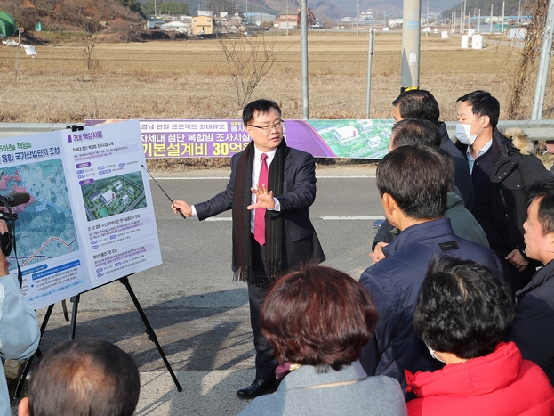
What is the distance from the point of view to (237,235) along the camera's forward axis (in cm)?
433

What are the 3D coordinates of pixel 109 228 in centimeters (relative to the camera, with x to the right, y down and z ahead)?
(-106, 13, 410)

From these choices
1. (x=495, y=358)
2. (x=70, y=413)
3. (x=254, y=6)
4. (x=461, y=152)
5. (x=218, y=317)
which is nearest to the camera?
(x=70, y=413)

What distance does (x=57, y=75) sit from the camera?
3206 centimetres

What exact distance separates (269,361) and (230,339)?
1.06m

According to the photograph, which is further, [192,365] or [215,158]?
[215,158]

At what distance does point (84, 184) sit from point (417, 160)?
7.05 ft

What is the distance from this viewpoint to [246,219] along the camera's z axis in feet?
14.1

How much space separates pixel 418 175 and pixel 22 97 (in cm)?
2303

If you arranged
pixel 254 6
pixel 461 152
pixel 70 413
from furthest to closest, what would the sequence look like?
pixel 254 6 > pixel 461 152 > pixel 70 413

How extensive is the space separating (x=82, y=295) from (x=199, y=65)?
34.5m

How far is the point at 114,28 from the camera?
71.5 m

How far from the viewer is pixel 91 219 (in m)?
4.01

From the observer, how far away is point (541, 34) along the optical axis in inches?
551

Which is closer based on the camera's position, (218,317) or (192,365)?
(192,365)

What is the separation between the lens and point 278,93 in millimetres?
24596

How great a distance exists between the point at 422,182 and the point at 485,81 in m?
29.2

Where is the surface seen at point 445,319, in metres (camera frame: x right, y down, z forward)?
(0.54, 0.36, 2.09)

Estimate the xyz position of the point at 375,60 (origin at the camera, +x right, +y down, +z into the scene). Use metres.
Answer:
(6.55, -9.79, 43.11)

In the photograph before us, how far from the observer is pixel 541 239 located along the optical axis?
9.36 ft

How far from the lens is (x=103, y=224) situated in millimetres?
4070

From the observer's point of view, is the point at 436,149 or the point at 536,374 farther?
the point at 436,149

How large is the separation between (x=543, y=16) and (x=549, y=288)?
505 inches
